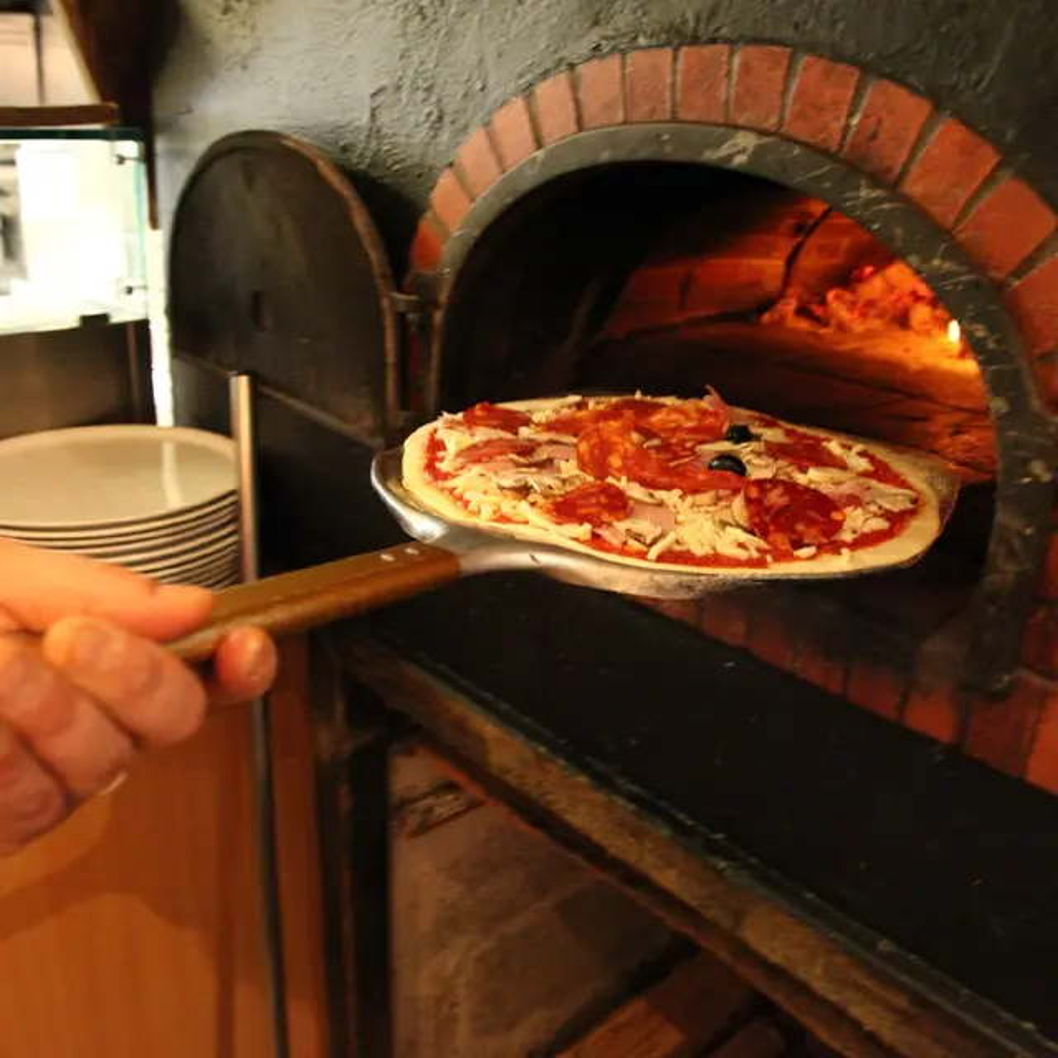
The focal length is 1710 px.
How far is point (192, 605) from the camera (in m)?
0.750
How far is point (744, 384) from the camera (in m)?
1.324
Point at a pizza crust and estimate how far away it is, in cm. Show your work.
Position in the image: (814, 566)
Edge pixels: (407, 486), (938, 536)
Size in the image = √((938 − 407)² + (536 − 486)²) = 533 px
True size ≈ 29.4 cm
Depth = focal length × true size ÷ size in the image = 1710 × 29.4 ÷ 533 = 94.3 cm
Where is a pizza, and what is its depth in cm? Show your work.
Position in the image: (676, 485)
Edge pixels: (404, 455), (939, 514)
Size in the image = √((939 − 404)² + (514 − 455)²) = 538 px
True size ≈ 31.5 cm
Depth = focal length × true size ÷ size in the image = 1710 × 31.5 ÷ 538 = 100.1 cm
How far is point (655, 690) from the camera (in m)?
1.103
